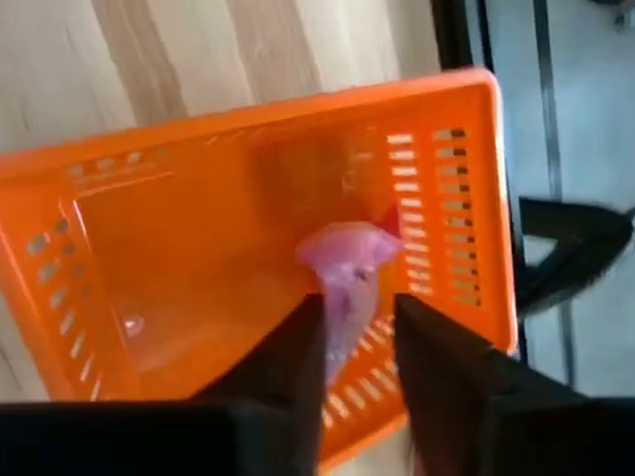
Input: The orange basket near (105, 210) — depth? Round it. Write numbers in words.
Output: six inches
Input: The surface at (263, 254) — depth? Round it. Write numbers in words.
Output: seven inches
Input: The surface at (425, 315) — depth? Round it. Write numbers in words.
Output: four inches
